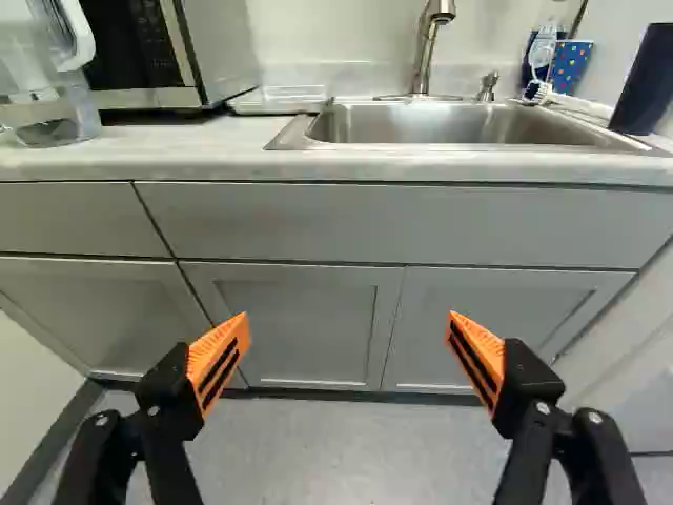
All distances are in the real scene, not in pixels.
- The point at (452, 174) from the point at (223, 133), distance?
- about 41.0 cm
- camera to the point at (120, 176) distance pls
- about 38.0 cm
- Which one is more distant from the lens: the point at (223, 133) or the point at (281, 479)?
- the point at (281, 479)
- Distance between the point at (597, 360) and the point at (281, 479) please
- about 87.0 cm
- Is it the case that the point at (452, 174) is closer to the camera than the point at (369, 423)?
- yes
- Depth of the point at (597, 360) from the viewer?
- about 56.6 cm
- What's the range from the camera to the point at (230, 436)?
- about 78.0 cm
